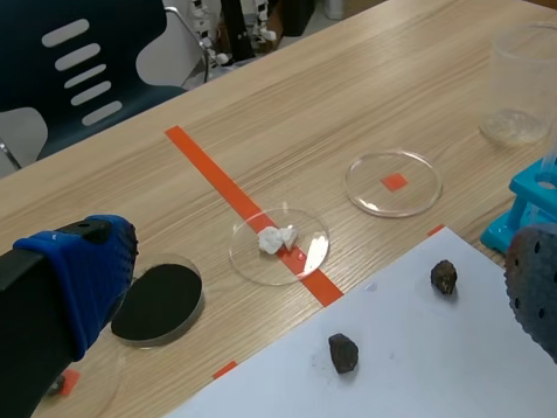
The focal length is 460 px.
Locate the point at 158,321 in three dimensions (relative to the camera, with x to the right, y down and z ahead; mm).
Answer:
(-98, 92, 368)

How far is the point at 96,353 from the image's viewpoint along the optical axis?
0.357 metres

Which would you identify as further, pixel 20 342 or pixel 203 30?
pixel 203 30

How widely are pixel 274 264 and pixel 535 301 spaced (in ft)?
1.028

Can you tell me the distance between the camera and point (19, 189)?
517mm

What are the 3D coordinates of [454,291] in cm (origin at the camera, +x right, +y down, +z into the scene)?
(13.9, 6.5, 36.1)

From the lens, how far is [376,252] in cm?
39.7

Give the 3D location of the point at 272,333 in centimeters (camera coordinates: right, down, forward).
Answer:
(-0.5, 9.7, 35.3)

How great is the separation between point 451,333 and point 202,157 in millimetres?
320

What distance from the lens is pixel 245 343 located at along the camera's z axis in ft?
1.144

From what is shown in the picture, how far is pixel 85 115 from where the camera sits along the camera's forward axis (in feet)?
3.677

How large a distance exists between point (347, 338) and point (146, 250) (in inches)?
8.22

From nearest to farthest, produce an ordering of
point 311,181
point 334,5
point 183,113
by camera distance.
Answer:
1. point 311,181
2. point 183,113
3. point 334,5

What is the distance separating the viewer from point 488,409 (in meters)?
0.296

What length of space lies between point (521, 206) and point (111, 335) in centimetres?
34.3

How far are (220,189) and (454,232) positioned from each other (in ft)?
0.759

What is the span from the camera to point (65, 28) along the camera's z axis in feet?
3.241

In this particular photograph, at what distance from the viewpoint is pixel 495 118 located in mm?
466

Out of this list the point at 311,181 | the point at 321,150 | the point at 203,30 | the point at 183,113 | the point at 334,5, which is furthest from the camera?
the point at 334,5

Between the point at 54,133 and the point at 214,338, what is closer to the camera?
the point at 214,338

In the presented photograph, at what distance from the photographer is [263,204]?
1.491ft

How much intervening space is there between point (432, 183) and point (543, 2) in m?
0.677

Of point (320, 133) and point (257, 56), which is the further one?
point (257, 56)
